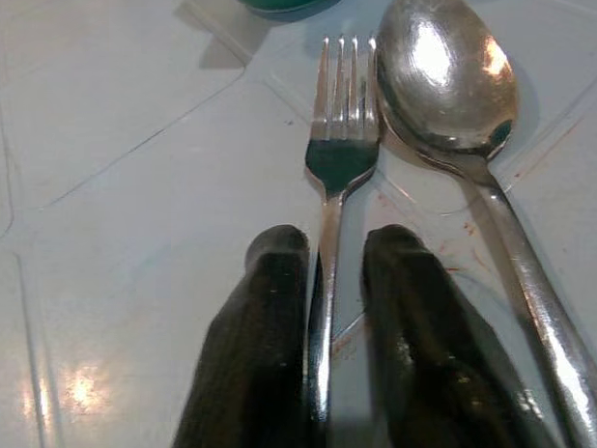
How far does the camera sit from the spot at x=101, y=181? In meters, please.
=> Approx. 0.137 meters.
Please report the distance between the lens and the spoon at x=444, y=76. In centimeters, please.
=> Approx. 11.3 centimeters.
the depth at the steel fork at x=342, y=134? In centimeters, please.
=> Approx. 12.8 centimeters.
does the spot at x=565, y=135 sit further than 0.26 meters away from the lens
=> Nope.
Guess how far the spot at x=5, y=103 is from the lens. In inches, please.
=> Approx. 6.9 inches.
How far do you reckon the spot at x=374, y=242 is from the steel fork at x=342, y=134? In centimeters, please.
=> Approx. 4.7 centimeters.
